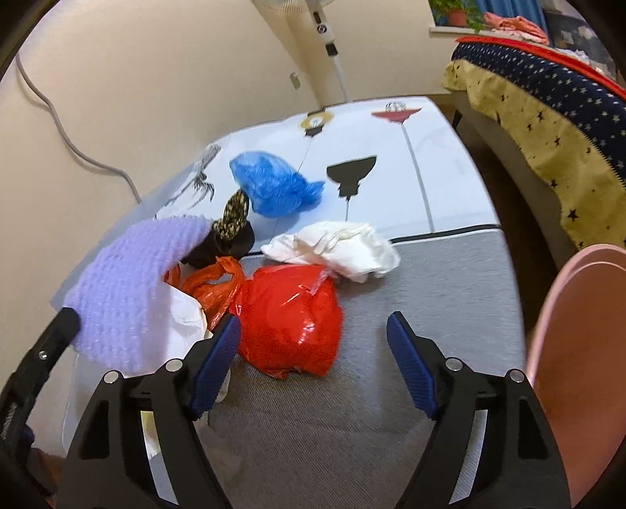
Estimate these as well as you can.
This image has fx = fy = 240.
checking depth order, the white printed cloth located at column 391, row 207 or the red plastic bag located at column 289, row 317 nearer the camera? The red plastic bag.
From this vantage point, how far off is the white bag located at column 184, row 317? 5 inches.
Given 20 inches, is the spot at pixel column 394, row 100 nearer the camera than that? Yes.
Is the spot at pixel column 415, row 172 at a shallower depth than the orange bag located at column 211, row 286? No.
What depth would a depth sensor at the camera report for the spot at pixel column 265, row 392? 5 inches.
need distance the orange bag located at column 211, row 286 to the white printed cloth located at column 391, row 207 6 inches.
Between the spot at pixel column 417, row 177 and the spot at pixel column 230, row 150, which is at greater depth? The spot at pixel column 230, row 150.
